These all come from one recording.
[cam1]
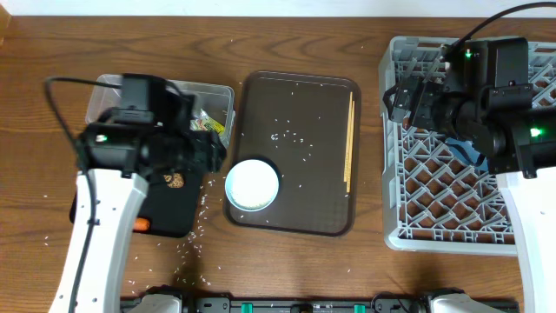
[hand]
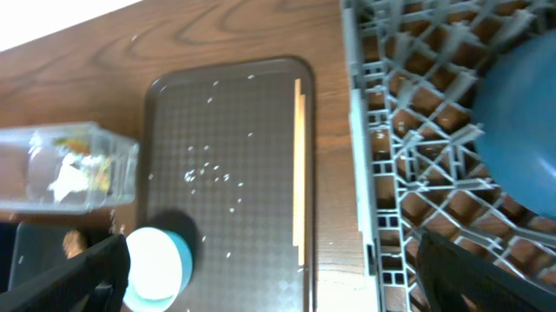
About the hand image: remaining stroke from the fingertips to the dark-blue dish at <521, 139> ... 16 centimetres.
